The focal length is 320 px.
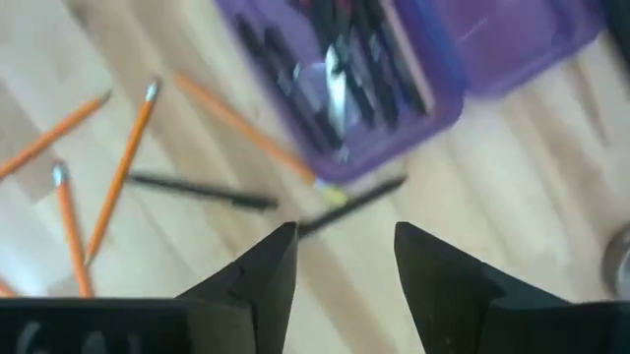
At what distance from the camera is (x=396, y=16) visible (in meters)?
0.275

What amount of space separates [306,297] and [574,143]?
11.50 inches

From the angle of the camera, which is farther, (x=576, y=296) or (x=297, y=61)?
(x=576, y=296)

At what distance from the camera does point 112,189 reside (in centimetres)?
29.3

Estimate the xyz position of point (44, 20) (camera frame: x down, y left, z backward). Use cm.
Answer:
(-14.2, 24.4, -28.4)

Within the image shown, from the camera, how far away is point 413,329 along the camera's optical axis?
1.028ft

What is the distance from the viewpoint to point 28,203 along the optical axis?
0.979 ft

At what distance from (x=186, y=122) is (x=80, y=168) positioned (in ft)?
0.360

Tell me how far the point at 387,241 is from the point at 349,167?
80 millimetres

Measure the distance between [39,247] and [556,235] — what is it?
49.6 centimetres

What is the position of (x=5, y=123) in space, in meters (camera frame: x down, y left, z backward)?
(-0.052, 0.287, -0.292)

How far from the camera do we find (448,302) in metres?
0.072

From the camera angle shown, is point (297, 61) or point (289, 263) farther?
point (297, 61)

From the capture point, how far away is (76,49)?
11.26 inches

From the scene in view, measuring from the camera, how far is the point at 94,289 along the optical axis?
1.006ft

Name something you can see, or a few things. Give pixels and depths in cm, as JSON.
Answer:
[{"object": "orange pencil", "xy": [241, 129], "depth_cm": 29.3}, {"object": "black pen", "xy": [351, 206], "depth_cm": 29.6}]

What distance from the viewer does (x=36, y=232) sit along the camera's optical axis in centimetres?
30.1

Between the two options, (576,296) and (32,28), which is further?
(576,296)
